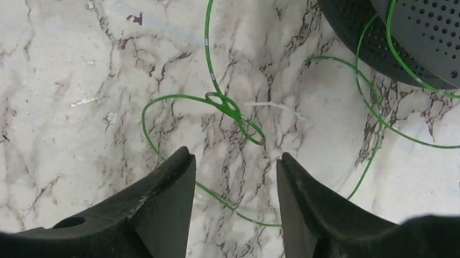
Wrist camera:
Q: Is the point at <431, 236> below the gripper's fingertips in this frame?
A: Yes.
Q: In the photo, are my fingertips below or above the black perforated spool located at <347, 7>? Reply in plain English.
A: The fingertips appear below the black perforated spool located at <347, 7> in the photo.
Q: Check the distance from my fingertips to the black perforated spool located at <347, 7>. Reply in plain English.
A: Around 12.7cm to the black perforated spool located at <347, 7>.
